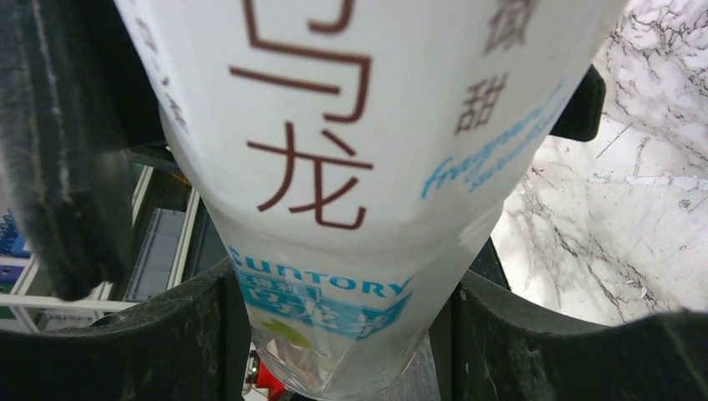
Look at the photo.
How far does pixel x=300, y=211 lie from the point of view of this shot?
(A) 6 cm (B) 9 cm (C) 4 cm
(A) 6 cm

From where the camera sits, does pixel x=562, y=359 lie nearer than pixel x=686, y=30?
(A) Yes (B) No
(A) Yes

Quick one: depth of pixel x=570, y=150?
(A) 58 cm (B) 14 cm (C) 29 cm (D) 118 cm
(C) 29 cm

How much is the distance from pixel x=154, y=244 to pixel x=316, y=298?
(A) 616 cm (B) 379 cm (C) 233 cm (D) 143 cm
(C) 233 cm

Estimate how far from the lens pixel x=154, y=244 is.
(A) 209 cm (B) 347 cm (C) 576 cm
(A) 209 cm

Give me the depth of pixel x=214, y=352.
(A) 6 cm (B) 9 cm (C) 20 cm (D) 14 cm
(B) 9 cm

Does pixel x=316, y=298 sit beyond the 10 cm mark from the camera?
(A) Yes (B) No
(B) No

